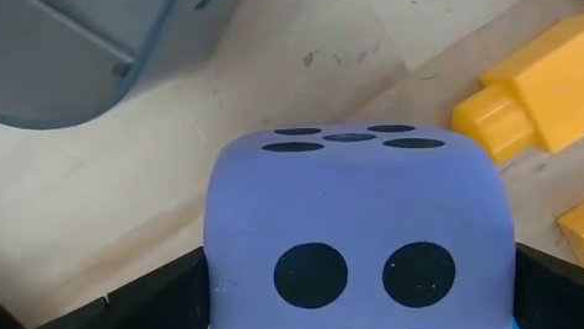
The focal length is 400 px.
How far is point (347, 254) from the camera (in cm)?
8.7
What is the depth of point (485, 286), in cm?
9.0
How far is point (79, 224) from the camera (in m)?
0.160
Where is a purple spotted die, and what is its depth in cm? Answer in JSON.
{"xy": [360, 243], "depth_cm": 8.7}
